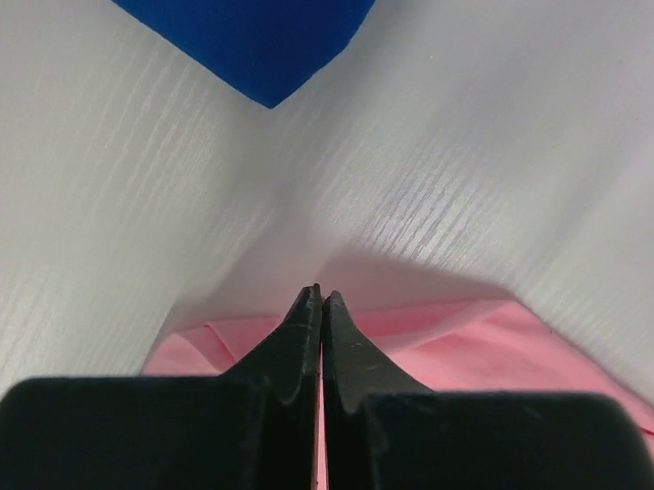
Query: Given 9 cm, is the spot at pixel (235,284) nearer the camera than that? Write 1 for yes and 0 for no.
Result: 0
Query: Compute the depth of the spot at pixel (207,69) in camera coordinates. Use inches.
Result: 6.0 in
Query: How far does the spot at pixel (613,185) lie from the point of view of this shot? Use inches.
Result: 7.0 in
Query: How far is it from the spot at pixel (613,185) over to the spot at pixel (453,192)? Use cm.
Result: 6.6 cm
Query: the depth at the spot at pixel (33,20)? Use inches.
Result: 5.7 in
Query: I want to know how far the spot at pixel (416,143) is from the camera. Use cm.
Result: 16.7 cm
